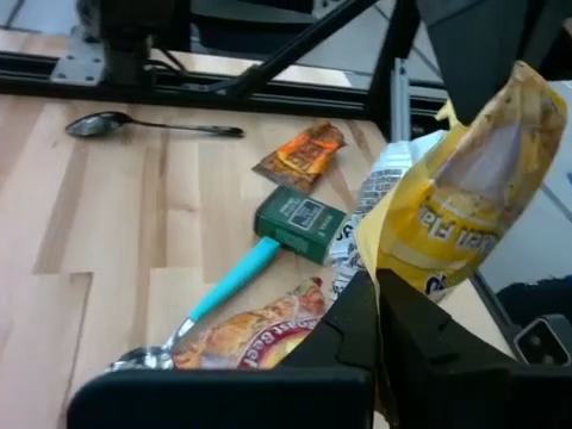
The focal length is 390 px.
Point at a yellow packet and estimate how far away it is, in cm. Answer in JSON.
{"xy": [429, 234], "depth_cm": 11.2}
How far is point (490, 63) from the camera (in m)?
0.107
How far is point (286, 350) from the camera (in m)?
0.269
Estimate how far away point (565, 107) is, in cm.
11.5
